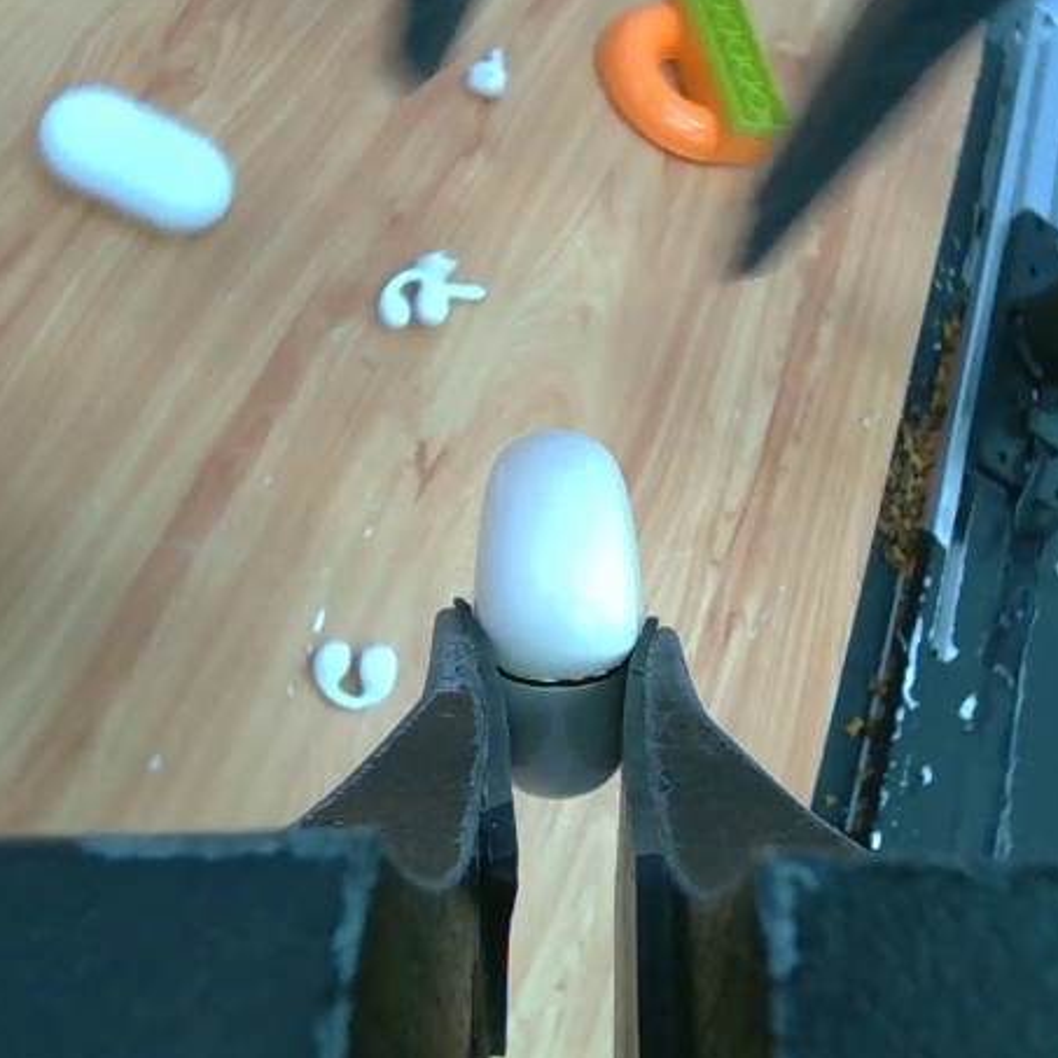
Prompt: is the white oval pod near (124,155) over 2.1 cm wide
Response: yes

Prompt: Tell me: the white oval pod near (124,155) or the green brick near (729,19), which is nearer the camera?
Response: the white oval pod

